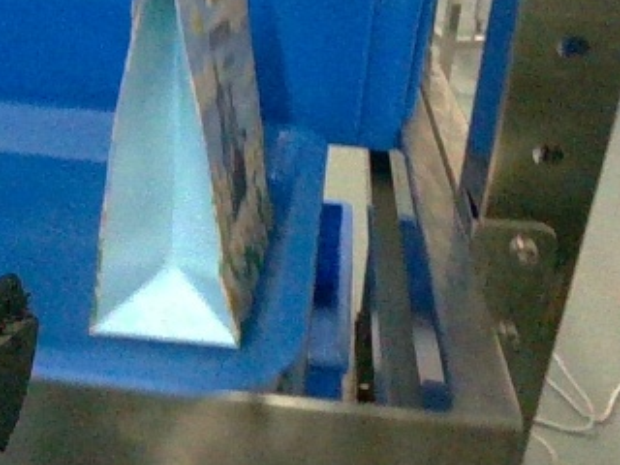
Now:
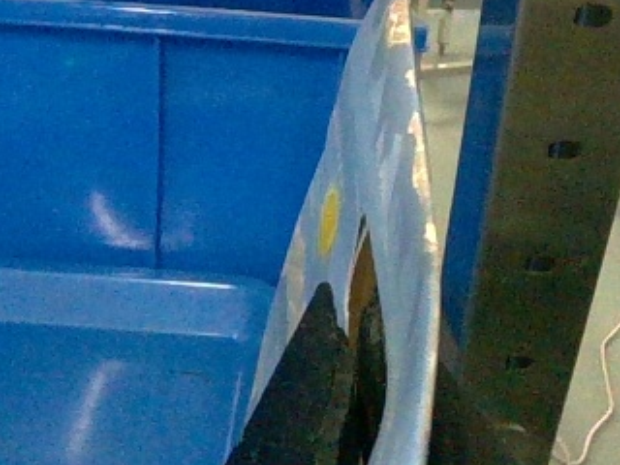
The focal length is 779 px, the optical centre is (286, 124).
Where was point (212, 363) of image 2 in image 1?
hidden
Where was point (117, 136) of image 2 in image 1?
out of view
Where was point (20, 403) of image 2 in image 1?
[68, 215]
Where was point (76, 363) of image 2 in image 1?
hidden
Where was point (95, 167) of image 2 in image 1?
hidden
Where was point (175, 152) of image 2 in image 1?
out of view
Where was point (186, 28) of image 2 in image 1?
out of view
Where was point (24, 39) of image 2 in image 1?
out of view
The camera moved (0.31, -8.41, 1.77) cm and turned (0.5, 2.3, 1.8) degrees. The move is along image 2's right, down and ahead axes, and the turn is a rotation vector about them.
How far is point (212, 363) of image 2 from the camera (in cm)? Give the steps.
In image 1: hidden, so can't triangulate
Depth ≈ 42.1 cm
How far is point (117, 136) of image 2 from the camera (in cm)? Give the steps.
In image 1: out of view, so can't triangulate
Depth ≈ 42.0 cm
